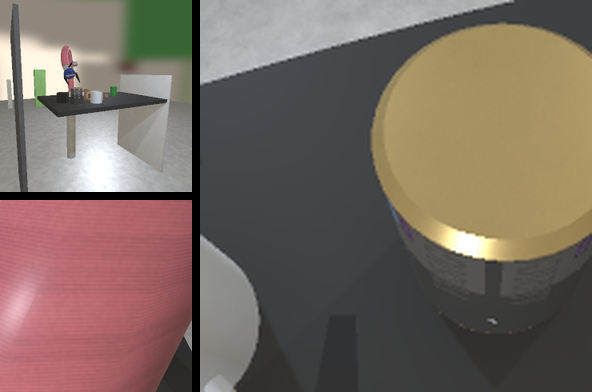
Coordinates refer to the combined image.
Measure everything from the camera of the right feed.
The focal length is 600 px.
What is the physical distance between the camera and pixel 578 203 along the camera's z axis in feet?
0.481

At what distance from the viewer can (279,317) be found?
260 mm

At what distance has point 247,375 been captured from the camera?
25.1 centimetres

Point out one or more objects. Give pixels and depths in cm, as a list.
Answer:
- can (502, 169): 15.3 cm

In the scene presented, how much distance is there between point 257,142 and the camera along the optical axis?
29.8 cm

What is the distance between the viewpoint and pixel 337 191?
0.922 feet

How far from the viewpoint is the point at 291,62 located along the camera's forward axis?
0.316 m
